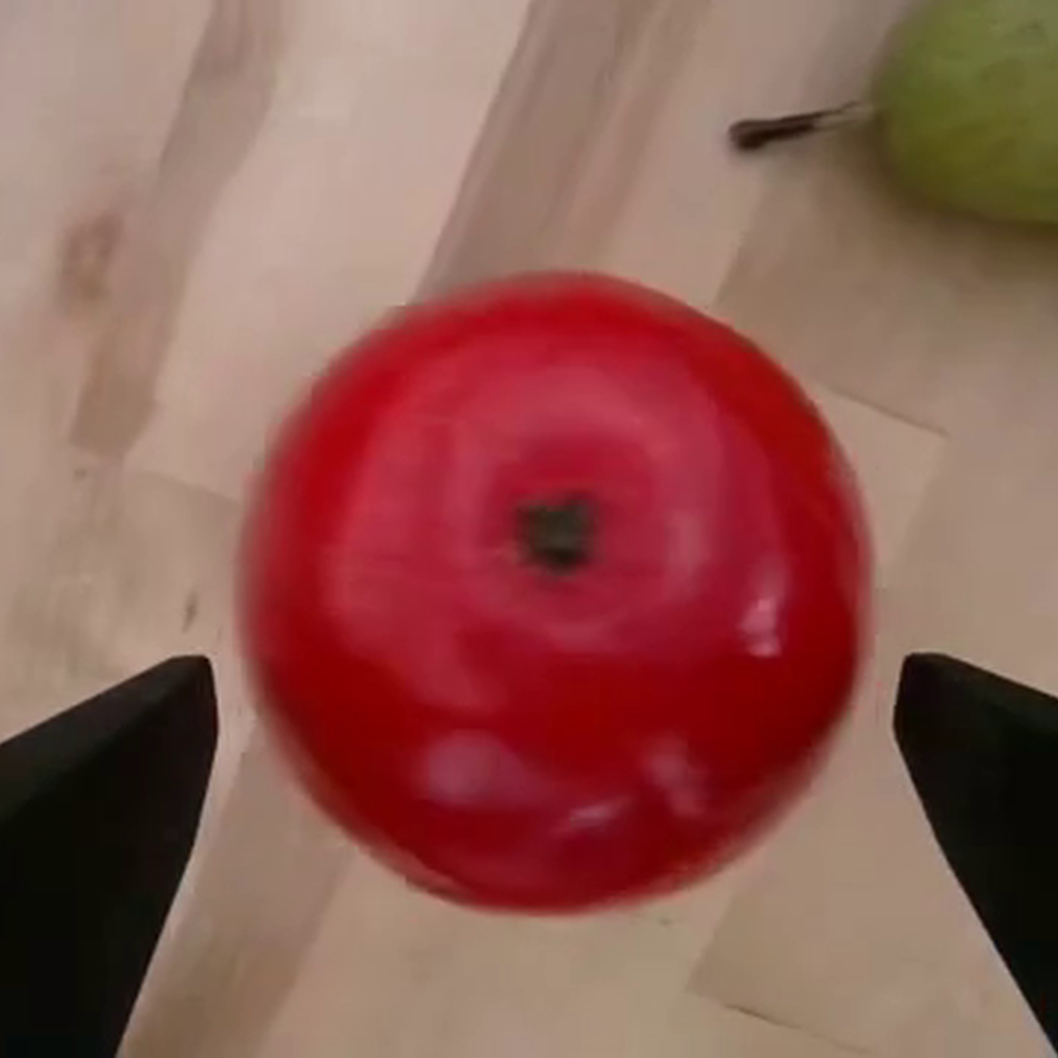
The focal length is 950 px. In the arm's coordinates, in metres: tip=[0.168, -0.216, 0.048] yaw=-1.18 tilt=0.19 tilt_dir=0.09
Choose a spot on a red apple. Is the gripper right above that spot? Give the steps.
Red apple: pixel (556, 592)
Spot straight below the gripper: (548, 704)
Error right in the image: about -0.002 m
Error up in the image: about 0.017 m
Image right, in the arm's axes = (cos(yaw), sin(yaw)) = (cos(-1.18), sin(-1.18)) = (0.381, -0.925)
Image up, in the arm's axes = (-sin(yaw), cos(yaw)) = (0.925, 0.381)
Move = error right * image right + error up * image up = -0.002 * (0.381, -0.925) + 0.017 * (0.925, 0.381) = (0.015, 0.008) m
Target = tip + move = (0.168, -0.216) + (0.015, 0.008) = (0.183, -0.208) m
Length of the move = sqrt(0.015^2 + 0.008^2) = 0.017 m
Lined up (within 0.02 m)? 0.017 < 0.02, so yes
